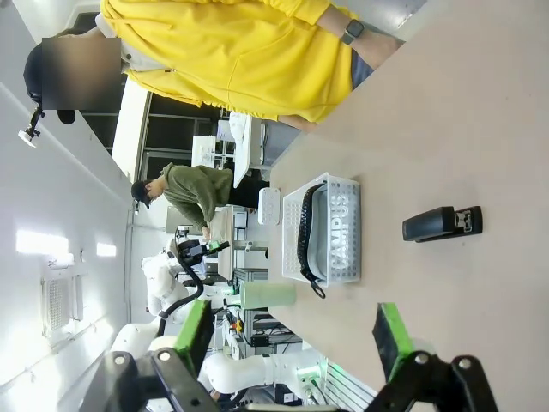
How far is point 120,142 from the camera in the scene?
388.5cm

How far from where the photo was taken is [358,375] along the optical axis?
1.615 feet

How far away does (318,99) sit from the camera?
0.647 meters

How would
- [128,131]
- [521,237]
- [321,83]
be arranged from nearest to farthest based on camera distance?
[521,237] < [321,83] < [128,131]

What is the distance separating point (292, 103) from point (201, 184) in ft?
3.367

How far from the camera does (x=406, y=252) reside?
0.414 m

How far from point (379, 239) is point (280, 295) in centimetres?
38.9

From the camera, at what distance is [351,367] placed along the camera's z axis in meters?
0.519

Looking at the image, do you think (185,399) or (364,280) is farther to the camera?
(364,280)

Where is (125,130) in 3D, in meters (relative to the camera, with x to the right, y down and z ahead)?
(-1.943, -1.156, 3.857)

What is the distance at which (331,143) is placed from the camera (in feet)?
2.097

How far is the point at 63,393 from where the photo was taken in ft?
6.748

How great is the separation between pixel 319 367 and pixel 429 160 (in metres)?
0.705

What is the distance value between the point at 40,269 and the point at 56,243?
0.338 metres

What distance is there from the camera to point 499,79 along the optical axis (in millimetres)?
258

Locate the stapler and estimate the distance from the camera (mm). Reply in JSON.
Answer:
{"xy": [442, 224], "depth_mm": 290}

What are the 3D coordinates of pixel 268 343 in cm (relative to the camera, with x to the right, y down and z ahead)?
(-0.2, 76.2, 176.2)

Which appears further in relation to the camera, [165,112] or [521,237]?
[165,112]
